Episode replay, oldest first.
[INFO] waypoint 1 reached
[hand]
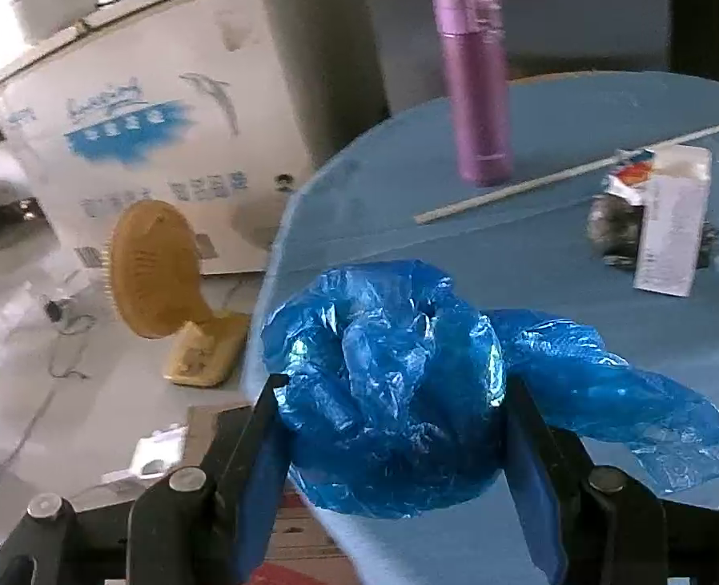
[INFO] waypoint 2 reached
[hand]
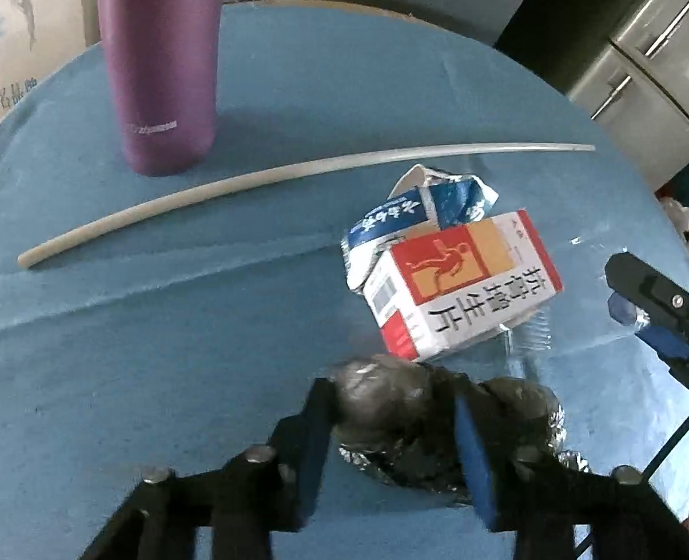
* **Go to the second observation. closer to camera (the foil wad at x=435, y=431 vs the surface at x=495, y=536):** foil wad at x=435, y=431
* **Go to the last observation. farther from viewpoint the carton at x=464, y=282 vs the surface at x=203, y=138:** surface at x=203, y=138
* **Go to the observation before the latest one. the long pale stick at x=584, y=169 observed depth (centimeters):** 51
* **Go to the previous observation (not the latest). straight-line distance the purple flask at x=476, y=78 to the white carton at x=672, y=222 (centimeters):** 25
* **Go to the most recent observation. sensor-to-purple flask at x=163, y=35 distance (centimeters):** 11
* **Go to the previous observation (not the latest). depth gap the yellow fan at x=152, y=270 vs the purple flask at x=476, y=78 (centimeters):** 63
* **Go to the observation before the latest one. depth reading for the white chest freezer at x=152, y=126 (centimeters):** 116
